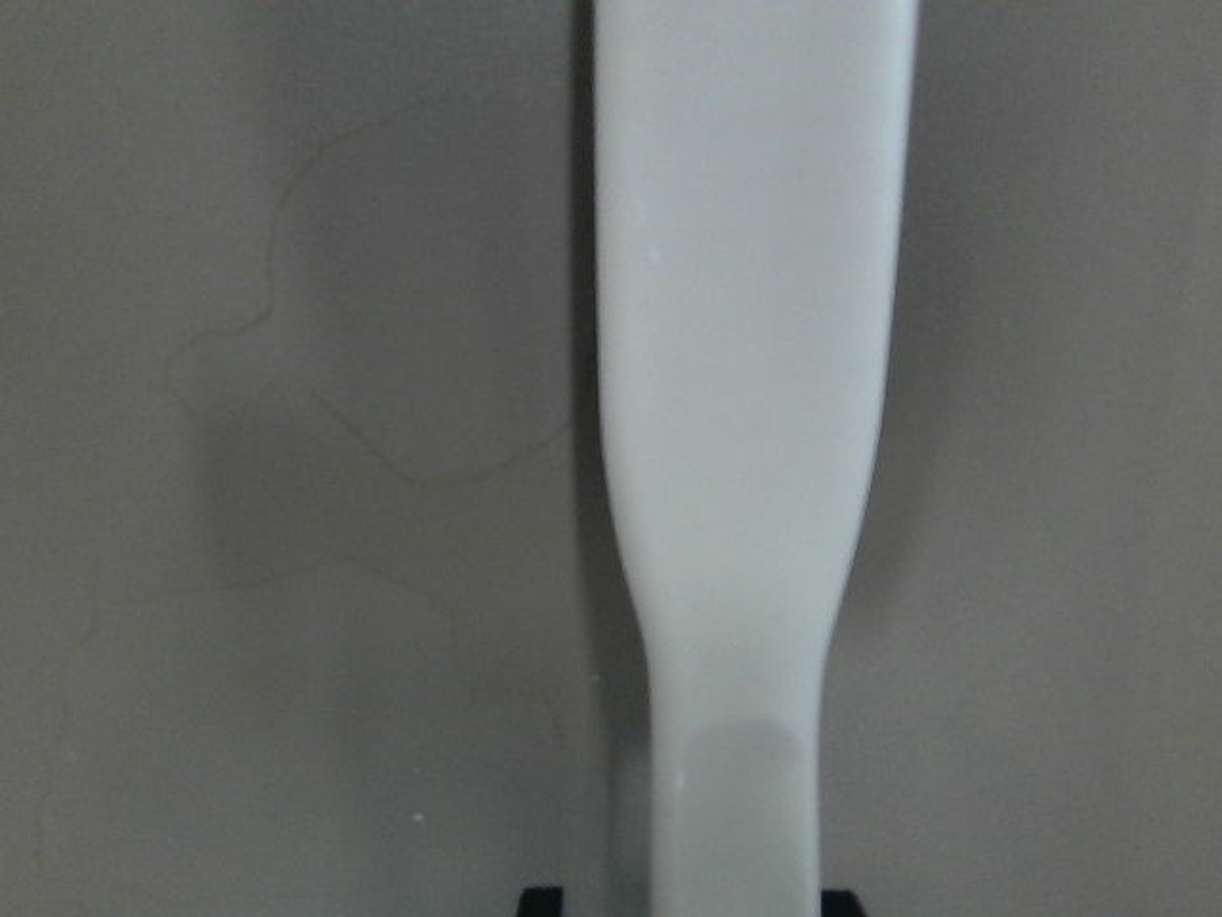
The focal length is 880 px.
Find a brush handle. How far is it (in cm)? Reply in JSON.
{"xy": [753, 115], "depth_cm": 10.9}
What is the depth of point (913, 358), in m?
0.172
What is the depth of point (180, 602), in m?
0.175
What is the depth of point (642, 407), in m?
0.116
